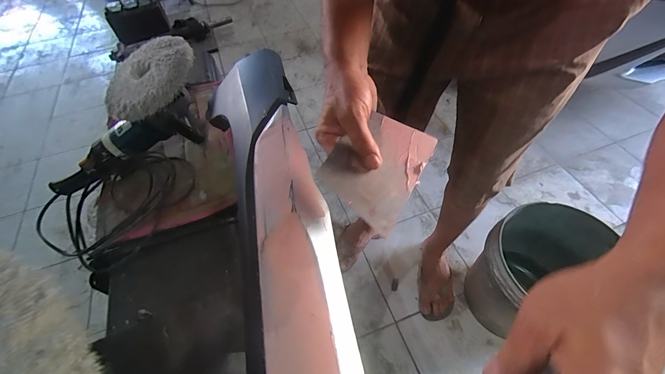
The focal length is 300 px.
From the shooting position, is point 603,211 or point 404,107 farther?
point 603,211

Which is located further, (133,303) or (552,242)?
(552,242)

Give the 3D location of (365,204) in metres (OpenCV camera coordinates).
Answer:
(0.034, 0.018, 0.307)

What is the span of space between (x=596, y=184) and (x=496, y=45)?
109.6 cm

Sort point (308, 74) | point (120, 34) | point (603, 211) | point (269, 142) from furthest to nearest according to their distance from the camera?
point (120, 34), point (308, 74), point (603, 211), point (269, 142)

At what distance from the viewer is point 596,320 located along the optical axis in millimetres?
172

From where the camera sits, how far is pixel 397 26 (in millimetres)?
516

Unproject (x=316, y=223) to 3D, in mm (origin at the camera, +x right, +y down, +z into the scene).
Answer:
(-19, 44, 361)

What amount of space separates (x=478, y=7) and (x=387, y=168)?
1.020 feet

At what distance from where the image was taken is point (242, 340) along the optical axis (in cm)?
33.3

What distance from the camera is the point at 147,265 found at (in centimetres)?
64.1

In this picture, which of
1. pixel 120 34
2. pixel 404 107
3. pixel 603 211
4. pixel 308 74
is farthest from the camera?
pixel 120 34

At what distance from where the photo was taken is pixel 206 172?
75.0 centimetres

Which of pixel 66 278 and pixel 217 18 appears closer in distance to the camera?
pixel 66 278

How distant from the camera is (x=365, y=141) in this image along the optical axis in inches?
12.19

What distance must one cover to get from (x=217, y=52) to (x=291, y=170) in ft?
6.405

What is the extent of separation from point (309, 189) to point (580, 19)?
0.440 m

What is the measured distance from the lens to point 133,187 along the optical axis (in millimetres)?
769

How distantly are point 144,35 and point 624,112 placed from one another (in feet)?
9.706

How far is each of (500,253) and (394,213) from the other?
0.498m

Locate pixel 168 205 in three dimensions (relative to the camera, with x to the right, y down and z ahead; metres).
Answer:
(-0.388, 0.045, 0.700)

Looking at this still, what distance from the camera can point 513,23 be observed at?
17.20 inches

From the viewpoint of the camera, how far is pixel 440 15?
0.456 m
